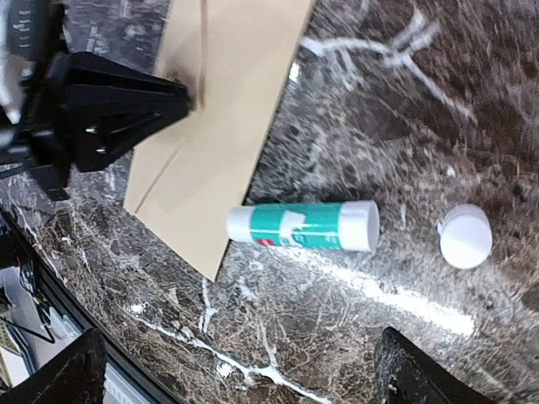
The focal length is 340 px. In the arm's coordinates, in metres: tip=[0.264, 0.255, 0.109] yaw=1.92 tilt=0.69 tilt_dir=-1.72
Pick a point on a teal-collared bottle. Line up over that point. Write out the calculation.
Teal-collared bottle: at (347, 225)
Going straight down, the gripper lands at: (350, 252)
Gap right in the picture ~ 0.004 m
Gap up in the picture ~ 0.022 m
Picture right, in the arm's axes = (cos(yaw), sin(yaw)) = (cos(1.92), sin(1.92)) = (-0.342, 0.940)
Picture up, in the arm's axes = (-sin(yaw), cos(yaw)) = (-0.940, -0.342)
Move = gap right * picture right + gap up * picture up = 0.004 * (-0.342, 0.940) + 0.022 * (-0.940, -0.342) = (-0.022, -0.004) m
Goal = tip + move = (0.264, 0.255) + (-0.022, -0.004) = (0.242, 0.251) m
Length of the move = sqrt((-0.022)**2 + (-0.004)**2) = 0.022 m
Already lined up (within 0.02 m)? 0.022 >= 0.02, so no
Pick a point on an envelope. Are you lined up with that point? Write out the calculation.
Envelope: at (243, 0)
Going straight down, the gripper lands at: (350, 252)
Gap right in the picture ~ -0.068 m
Gap up in the picture ~ 0.145 m
Picture right, in the arm's axes = (cos(yaw), sin(yaw)) = (cos(1.92), sin(1.92)) = (-0.342, 0.940)
Picture up, in the arm's axes = (-sin(yaw), cos(yaw)) = (-0.940, -0.342)
Move = gap right * picture right + gap up * picture up = -0.068 * (-0.342, 0.940) + 0.145 * (-0.940, -0.342) = (-0.113, -0.114) m
Goal = tip + move = (0.264, 0.255) + (-0.113, -0.114) = (0.151, 0.141) m
Length of the move = sqrt((-0.113)**2 + (-0.114)**2) = 0.161 m
Lined up (within 0.02 m)? 0.161 >= 0.02, so no
